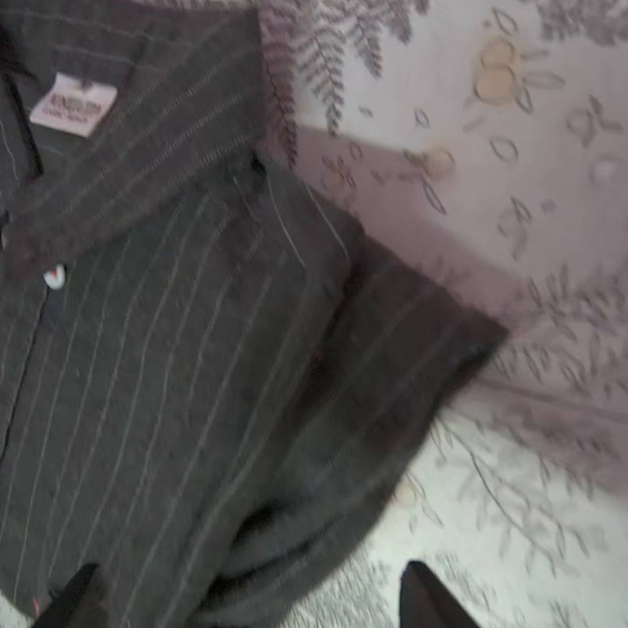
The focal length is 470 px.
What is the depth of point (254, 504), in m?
0.150
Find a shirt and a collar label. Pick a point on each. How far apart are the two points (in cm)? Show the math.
Shirt: pixel (165, 368), depth ≈ 15.3 cm
Collar label: pixel (72, 109), depth ≈ 18.5 cm
Gap across the image ≈ 10.2 cm
Depth gap = 18.5 - 15.3 = 3.2 cm
Straight-line distance = √(gap across the image² + depth gap²) = √(10.2² + 3.2²) = 10.7 cm
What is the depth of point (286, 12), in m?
0.168
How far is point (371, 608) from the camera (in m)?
0.158
